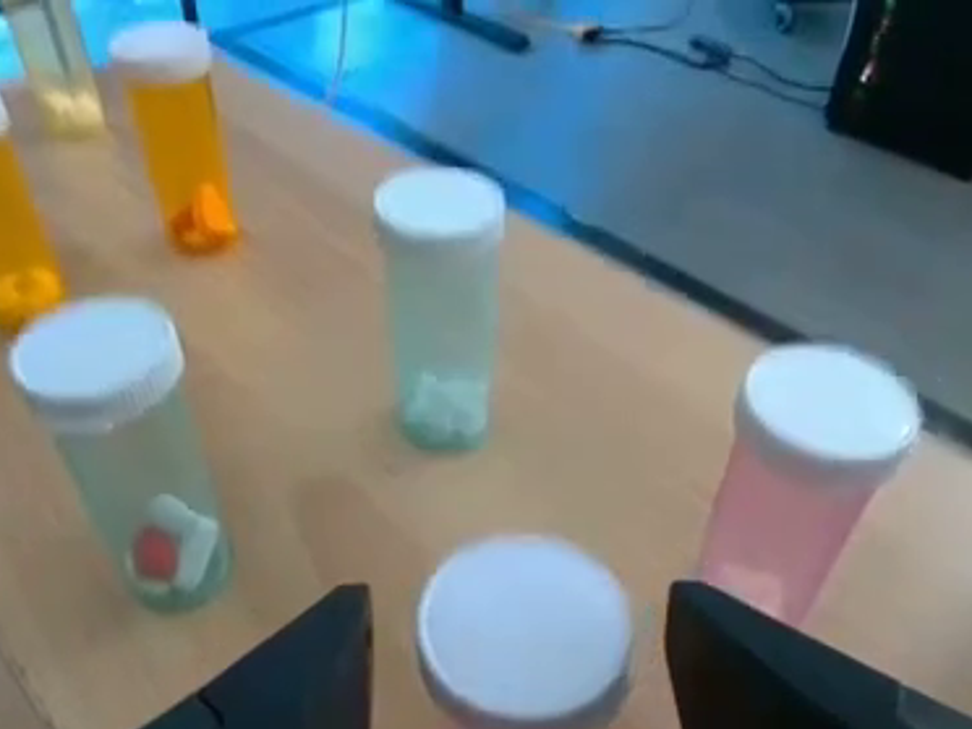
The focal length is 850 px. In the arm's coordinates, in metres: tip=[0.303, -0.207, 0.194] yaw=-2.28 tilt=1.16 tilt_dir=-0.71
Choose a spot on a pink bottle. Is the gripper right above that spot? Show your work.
Pink bottle: at (513, 693)
Going straight down, the gripper lands at: (534, 614)
Error right in the picture: about -0.004 m
Error up in the picture: about -0.014 m
Picture right, in the arm's axes = (cos(yaw), sin(yaw)) = (cos(-2.28), sin(-2.28)) = (-0.651, -0.759)
Picture up, in the arm's axes = (-sin(yaw), cos(yaw)) = (0.759, -0.651)
Move = error right * picture right + error up * picture up = -0.004 * (-0.651, -0.759) + (-0.014) * (0.759, -0.651) = (-0.008, 0.012) m
Target = tip + move = (0.303, -0.207) + (-0.008, 0.012) = (0.295, -0.195) m
Length of the move = sqrt((-0.008)^2 + 0.012^2) = 0.014 m
Lined up (within 0.02 m)? 0.014 < 0.02, so yes
